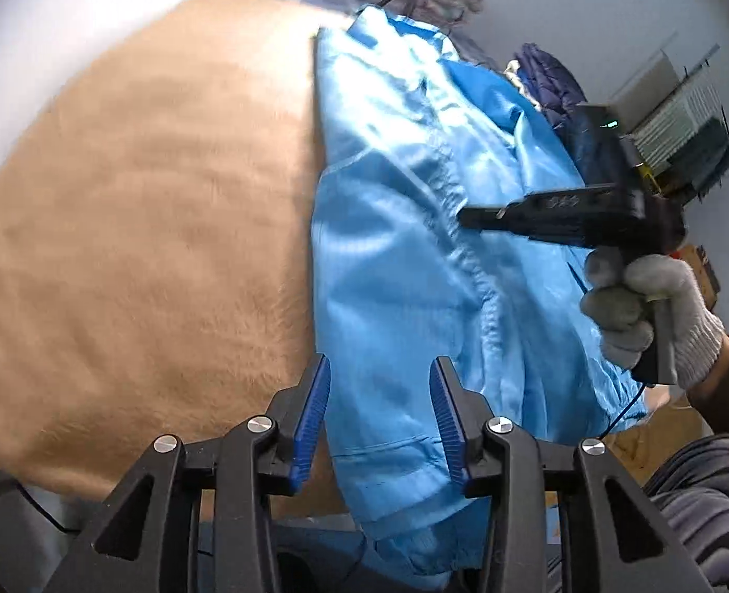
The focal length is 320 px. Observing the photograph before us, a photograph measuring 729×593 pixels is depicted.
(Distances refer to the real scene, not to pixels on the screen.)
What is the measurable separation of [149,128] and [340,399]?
0.24m

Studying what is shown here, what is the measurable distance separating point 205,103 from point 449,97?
0.34 metres

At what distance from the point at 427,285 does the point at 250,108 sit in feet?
0.70

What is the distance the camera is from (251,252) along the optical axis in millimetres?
181

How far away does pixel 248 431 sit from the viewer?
0.241ft

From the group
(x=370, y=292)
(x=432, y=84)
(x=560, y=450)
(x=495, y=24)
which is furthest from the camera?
(x=495, y=24)

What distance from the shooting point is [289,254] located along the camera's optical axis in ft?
0.63

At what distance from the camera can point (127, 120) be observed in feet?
0.57

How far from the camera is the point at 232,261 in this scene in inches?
6.82

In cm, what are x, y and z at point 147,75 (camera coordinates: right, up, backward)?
(-21.0, 20.7, -20.1)

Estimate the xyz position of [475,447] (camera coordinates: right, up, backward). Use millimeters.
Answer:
(27, -38, -71)

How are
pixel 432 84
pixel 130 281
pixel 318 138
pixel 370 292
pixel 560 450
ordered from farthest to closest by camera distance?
pixel 432 84
pixel 318 138
pixel 370 292
pixel 130 281
pixel 560 450

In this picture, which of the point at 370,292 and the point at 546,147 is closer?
the point at 370,292

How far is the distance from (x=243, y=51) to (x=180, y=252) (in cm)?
28.2

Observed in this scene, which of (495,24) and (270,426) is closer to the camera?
(270,426)

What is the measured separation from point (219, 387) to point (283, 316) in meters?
0.05

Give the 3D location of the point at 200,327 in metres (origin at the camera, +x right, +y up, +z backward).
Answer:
(-0.084, -0.016, -0.150)

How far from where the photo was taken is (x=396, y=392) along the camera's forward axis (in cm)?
17.3

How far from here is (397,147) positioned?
265 millimetres

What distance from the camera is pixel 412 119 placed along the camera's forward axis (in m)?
0.32

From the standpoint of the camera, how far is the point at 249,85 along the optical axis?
0.25 m

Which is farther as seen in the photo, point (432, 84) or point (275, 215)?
point (432, 84)

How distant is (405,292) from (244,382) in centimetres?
11.2
